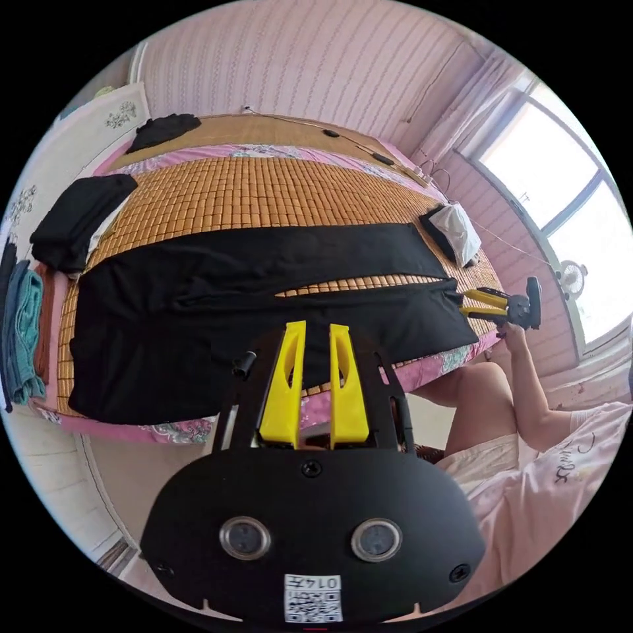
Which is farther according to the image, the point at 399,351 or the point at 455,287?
the point at 455,287

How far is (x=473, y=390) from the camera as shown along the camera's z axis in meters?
0.48

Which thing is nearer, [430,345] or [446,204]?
[430,345]

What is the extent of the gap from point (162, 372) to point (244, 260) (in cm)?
30.0

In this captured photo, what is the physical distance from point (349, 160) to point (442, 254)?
0.76 m

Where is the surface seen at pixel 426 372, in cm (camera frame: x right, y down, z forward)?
(31.4, 14.4, 47.3)

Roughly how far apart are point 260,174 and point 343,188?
0.35 metres

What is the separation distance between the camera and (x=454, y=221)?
0.65 metres

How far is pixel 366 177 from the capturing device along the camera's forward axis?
0.79 metres

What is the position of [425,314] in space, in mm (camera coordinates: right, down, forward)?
(333, -28, 521)

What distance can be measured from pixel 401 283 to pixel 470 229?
26.08 inches

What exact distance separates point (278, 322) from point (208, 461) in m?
0.34

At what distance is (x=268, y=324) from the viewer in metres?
0.37

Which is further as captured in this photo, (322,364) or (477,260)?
(477,260)

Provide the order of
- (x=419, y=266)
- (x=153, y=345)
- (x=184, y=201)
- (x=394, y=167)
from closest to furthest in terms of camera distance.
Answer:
(x=153, y=345) → (x=184, y=201) → (x=419, y=266) → (x=394, y=167)

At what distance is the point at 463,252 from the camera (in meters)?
0.68

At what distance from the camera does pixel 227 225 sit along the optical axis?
434 mm

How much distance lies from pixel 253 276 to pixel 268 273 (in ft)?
0.12

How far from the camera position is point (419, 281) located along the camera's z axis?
1.895 feet

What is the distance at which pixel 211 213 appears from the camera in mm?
432

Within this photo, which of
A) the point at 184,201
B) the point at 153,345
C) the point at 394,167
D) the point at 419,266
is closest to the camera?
the point at 153,345

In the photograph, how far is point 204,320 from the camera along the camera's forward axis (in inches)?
12.87

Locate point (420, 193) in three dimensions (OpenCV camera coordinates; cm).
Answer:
(69.3, -87.8, 96.4)
